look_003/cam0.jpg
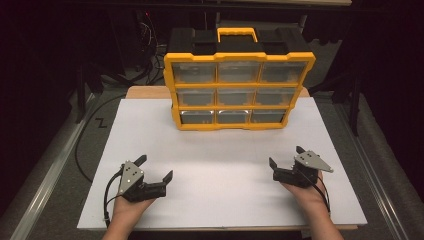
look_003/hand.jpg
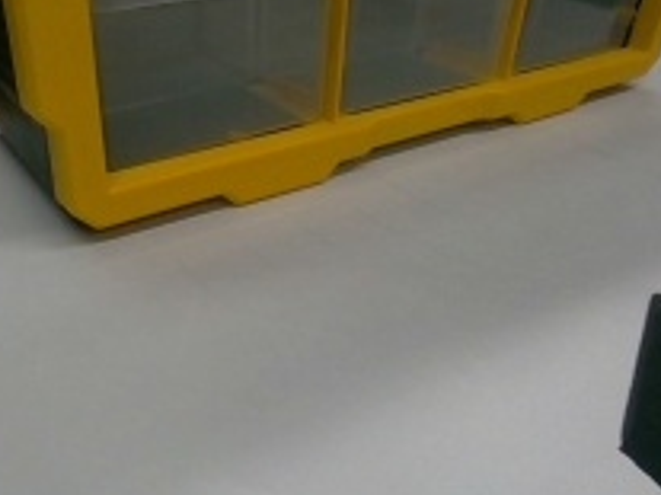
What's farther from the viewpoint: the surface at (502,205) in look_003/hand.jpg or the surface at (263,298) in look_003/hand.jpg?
the surface at (502,205) in look_003/hand.jpg
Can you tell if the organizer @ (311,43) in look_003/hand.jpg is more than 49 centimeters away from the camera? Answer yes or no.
no
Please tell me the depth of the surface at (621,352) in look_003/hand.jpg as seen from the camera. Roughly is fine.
~25 centimeters
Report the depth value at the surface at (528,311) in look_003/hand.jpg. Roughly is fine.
~27 centimeters
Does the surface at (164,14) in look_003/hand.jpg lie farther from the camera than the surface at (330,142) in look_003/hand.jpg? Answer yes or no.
no
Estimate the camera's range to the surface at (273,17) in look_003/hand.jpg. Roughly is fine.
~30 centimeters
